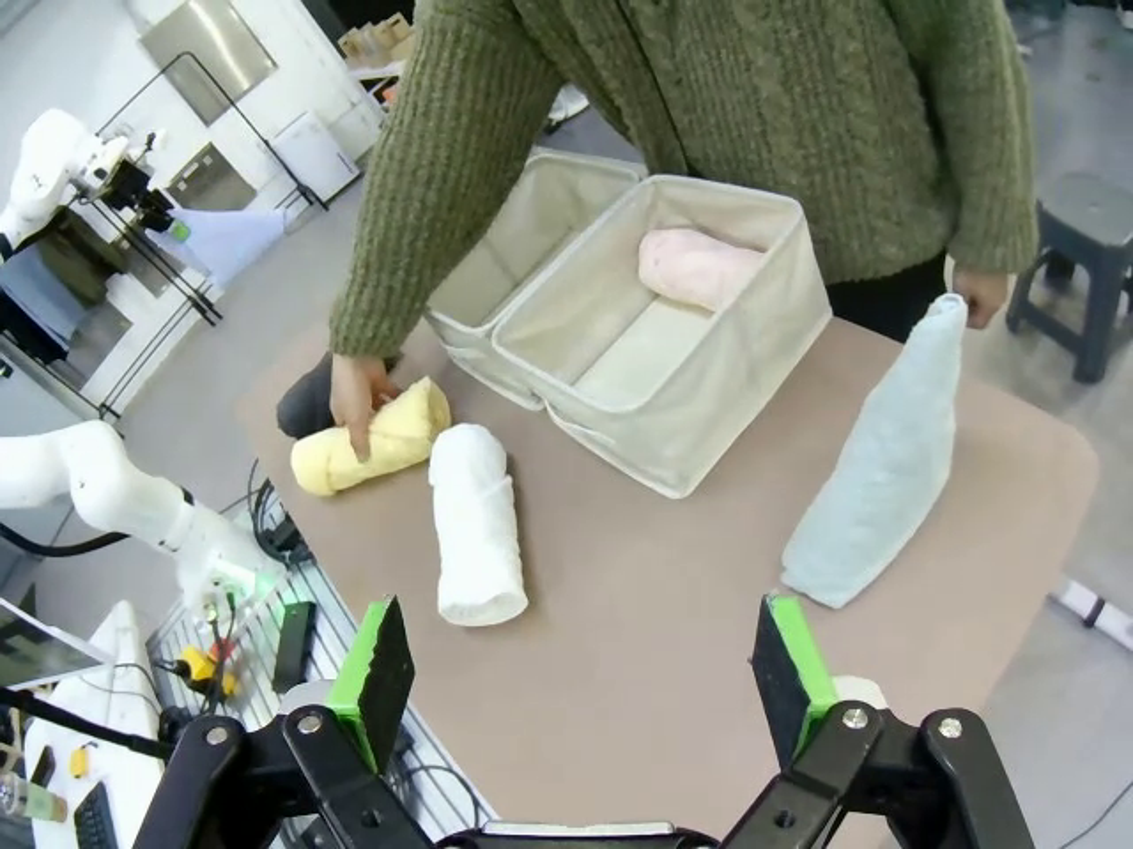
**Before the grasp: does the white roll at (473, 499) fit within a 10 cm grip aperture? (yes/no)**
Yes

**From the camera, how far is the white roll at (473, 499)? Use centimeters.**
That's 62.8 cm.

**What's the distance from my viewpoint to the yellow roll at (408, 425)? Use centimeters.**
About 74.1 cm from the camera.

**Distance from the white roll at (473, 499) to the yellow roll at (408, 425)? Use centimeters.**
~16.6 cm

